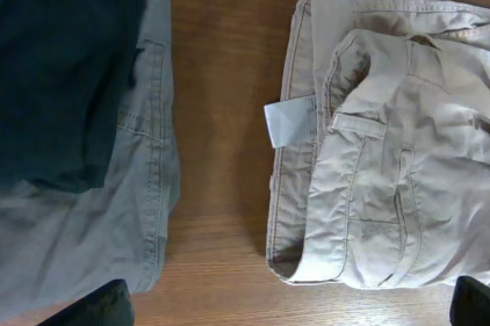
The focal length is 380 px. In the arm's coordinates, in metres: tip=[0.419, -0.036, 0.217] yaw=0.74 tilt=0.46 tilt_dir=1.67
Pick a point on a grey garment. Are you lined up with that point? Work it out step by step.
Grey garment: pixel (27, 245)
Going straight down, the gripper lands at: (216, 181)
Gap right in the image ~ -0.117 m
Gap up in the image ~ -0.027 m
Image right, in the arm's axes = (cos(yaw), sin(yaw)) = (cos(0.74), sin(0.74)) = (0.738, 0.674)
Image up, in the arm's axes = (-sin(yaw), cos(yaw)) = (-0.674, 0.738)
Move = gap right * image right + gap up * image up = -0.117 * (0.738, 0.674) + (-0.027) * (-0.674, 0.738) = (-0.068, -0.099) m
Goal = tip + move = (0.419, -0.036) + (-0.068, -0.099) = (0.351, -0.135) m
Length of the move = sqrt((-0.068)**2 + (-0.099)**2) = 0.120 m
Lined up (within 0.02 m)? 0.120 >= 0.02, so no
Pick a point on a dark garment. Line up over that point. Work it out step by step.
Dark garment: pixel (31, 17)
Going straight down, the gripper lands at: (216, 181)
Gap right in the image ~ -0.101 m
Gap up in the image ~ 0.099 m
Image right, in the arm's axes = (cos(yaw), sin(yaw)) = (cos(0.74), sin(0.74)) = (0.738, 0.674)
Image up, in the arm's axes = (-sin(yaw), cos(yaw)) = (-0.674, 0.738)
Move = gap right * image right + gap up * image up = -0.101 * (0.738, 0.674) + 0.099 * (-0.674, 0.738) = (-0.141, 0.005) m
Goal = tip + move = (0.419, -0.036) + (-0.141, 0.005) = (0.278, -0.031) m
Length of the move = sqrt((-0.141)**2 + 0.005**2) = 0.141 m
Lined up to begin with (within 0.02 m)? 0.141 >= 0.02, so no
